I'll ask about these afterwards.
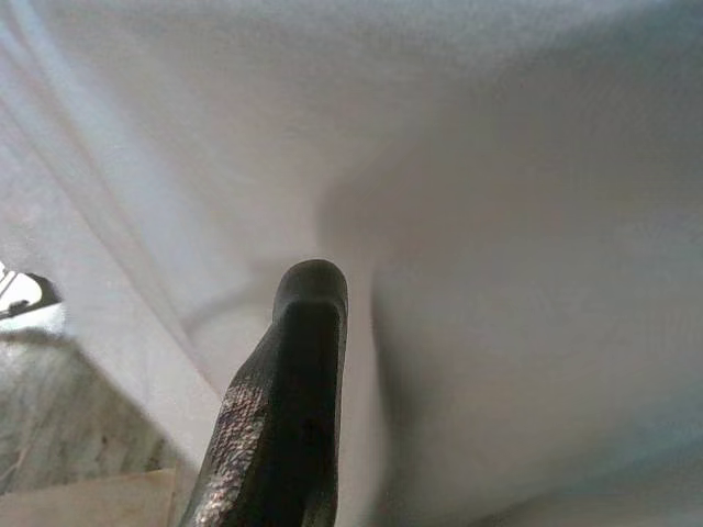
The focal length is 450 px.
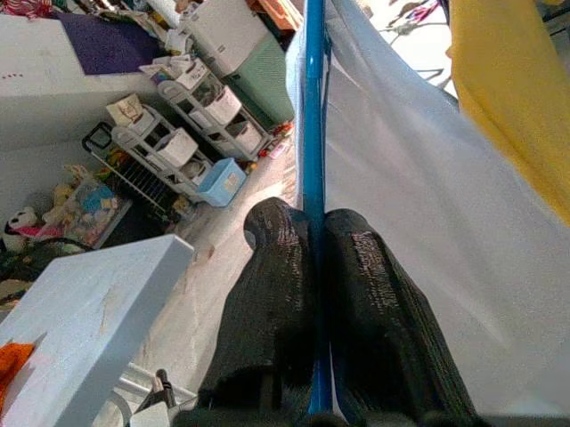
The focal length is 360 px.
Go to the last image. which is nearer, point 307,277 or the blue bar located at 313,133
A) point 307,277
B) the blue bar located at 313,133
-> A
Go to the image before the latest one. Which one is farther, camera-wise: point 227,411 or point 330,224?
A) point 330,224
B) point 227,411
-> A
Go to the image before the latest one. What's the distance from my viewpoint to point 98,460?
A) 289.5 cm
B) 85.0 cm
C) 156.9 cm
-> B
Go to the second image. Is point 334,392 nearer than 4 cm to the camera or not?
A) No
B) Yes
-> A
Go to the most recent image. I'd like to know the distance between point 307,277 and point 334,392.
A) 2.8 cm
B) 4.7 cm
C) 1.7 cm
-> A
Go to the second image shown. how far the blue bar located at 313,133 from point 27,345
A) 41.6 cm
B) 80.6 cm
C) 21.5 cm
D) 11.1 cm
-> B
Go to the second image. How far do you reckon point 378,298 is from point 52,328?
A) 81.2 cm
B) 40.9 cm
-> A
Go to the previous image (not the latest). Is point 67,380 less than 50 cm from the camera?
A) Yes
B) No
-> B
